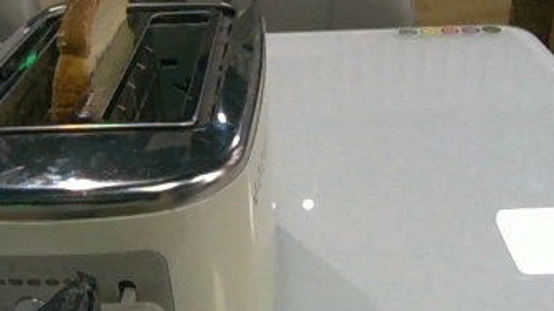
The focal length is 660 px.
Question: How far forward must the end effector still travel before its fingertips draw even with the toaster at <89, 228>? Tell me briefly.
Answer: Roughly 12.5cm.

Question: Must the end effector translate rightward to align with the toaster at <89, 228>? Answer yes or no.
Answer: No.

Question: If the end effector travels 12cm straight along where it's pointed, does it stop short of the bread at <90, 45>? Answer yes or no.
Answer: Yes.

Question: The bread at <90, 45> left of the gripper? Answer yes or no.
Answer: Yes.

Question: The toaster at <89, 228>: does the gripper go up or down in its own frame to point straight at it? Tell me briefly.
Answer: Shift down.

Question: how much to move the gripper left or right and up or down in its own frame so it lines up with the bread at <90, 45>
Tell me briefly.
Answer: It's 10.9cm left and 5.9cm down in the gripper's frame.

